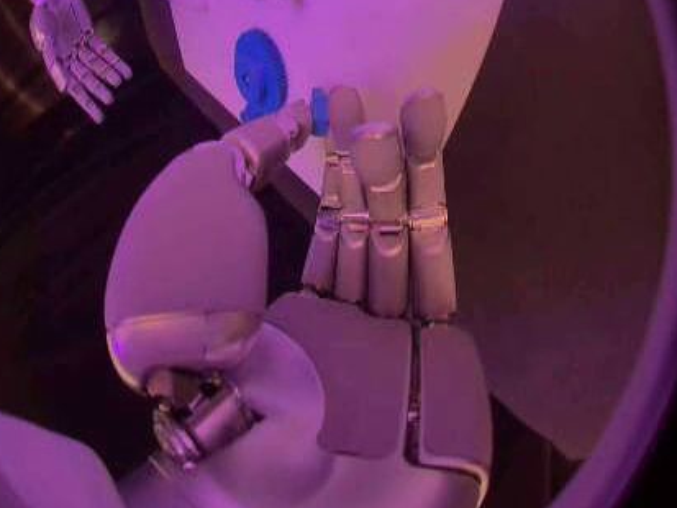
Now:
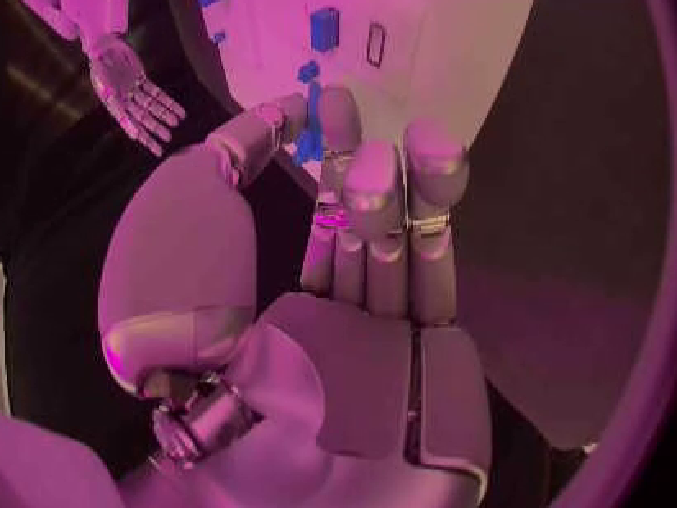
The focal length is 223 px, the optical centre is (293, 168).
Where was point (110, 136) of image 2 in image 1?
[71, 135]
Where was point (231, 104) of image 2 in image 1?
[183, 77]
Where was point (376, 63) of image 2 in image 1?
out of view
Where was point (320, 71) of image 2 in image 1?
out of view
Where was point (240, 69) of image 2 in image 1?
[187, 23]
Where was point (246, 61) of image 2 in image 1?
[193, 6]
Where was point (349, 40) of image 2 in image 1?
out of view
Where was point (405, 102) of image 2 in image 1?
out of view
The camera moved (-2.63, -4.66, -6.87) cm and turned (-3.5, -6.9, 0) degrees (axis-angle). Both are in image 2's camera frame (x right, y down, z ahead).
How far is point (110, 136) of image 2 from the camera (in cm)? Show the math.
Match in image 1: (71, 135)
Lens distortion: too large to triangulate
Estimated depth ≈ 101.5 cm
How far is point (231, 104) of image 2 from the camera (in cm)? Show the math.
Match in image 1: (183, 77)
Lens distortion: too large to triangulate
Estimated depth ≈ 43.4 cm
